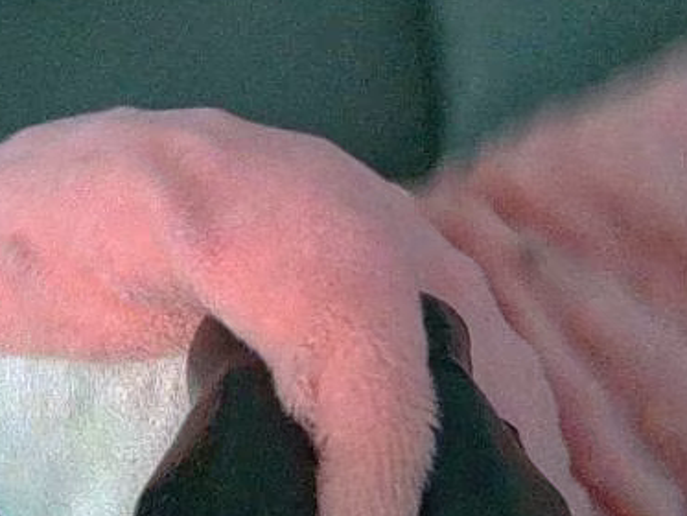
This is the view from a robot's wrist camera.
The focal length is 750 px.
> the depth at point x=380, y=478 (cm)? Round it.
Somewhere near 6 centimetres.
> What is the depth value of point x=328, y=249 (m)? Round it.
The depth is 0.08 metres.
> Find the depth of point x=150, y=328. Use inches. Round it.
4 inches from the camera.
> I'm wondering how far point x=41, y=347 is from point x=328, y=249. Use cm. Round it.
Best guess: 6 centimetres.
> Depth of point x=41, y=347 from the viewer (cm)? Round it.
Roughly 11 centimetres from the viewpoint.
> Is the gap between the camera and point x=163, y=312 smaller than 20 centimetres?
yes
